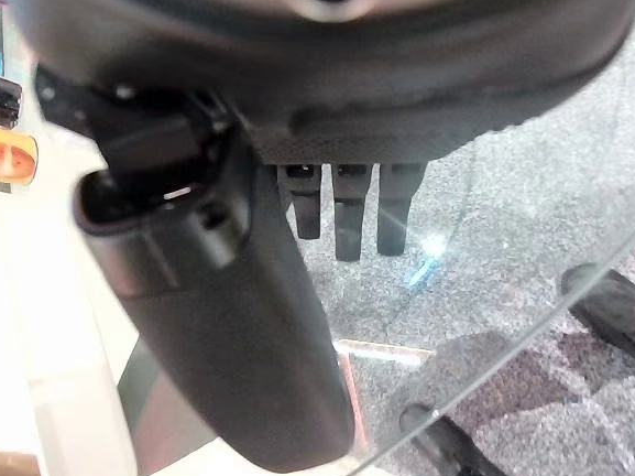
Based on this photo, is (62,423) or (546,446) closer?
(62,423)

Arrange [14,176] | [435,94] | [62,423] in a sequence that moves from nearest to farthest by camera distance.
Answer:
[435,94], [62,423], [14,176]

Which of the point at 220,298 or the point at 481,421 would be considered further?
the point at 481,421

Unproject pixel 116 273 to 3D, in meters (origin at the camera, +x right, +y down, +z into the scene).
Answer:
(-0.034, 0.006, 0.056)

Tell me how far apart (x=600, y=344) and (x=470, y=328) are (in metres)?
0.173

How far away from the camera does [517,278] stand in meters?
0.529

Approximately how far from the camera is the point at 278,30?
4.4cm

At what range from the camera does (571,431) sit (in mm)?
477

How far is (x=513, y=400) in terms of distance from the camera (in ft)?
1.658

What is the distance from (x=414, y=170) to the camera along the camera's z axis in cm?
9.7

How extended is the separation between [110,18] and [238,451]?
0.313ft

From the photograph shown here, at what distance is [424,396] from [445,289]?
18.7 centimetres

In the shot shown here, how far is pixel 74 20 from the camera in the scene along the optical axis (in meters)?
0.043

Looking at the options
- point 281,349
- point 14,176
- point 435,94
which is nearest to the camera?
point 435,94

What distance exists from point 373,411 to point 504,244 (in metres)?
0.370

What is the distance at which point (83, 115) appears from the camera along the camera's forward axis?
52 millimetres

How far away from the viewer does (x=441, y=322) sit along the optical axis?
0.565 m

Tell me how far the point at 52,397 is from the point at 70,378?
20 mm

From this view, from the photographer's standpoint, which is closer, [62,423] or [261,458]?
[261,458]

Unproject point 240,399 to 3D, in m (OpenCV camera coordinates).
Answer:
(-0.018, 0.037, 0.075)

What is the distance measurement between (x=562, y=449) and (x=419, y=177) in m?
0.603

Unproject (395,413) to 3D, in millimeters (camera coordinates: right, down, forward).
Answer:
(138, 310, 574)

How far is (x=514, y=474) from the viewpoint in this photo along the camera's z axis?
0.490m
